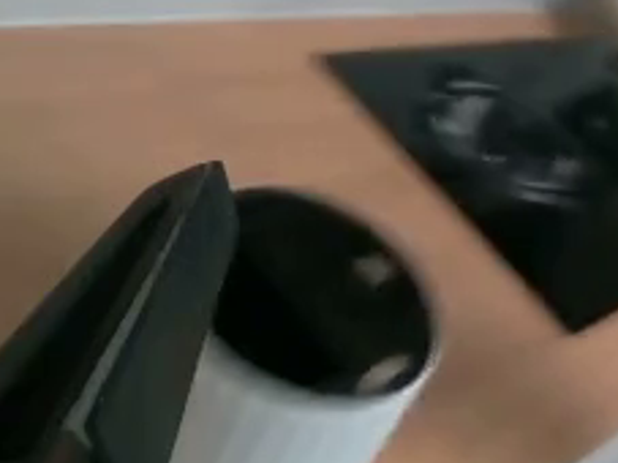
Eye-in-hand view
- Depth estimate for the holder @ (298, 437), please.
A) 38.8 centimeters B) 19.4 centimeters
- A
- Which of the two, the spot at (235, 379) or the spot at (466, 377), is further from the camera?
A) the spot at (466, 377) B) the spot at (235, 379)
- A
- How far away does the spot at (12, 115) sit from the point where this was shot?
A) 153.3 centimeters B) 73.0 centimeters
- B
- Depth reading at the spot at (325, 303)?
A) 43.9 centimeters B) 75.1 centimeters C) 25.6 centimeters
- A
- Can you measure the holder @ (298, 437) to the spot at (325, 303)?
A) 4.8 centimeters B) 11.5 centimeters C) 7.5 centimeters
- C
- how far is the spot at (235, 379) from the spot at (396, 12) in real life
A) 148.4 centimeters B) 81.8 centimeters
- B
- is the spot at (1, 172) behind the spot at (396, 12) depth-wise
A) No B) Yes
- A
- Depth reading at the spot at (396, 50)?
A) 192.8 centimeters B) 103.9 centimeters
- B
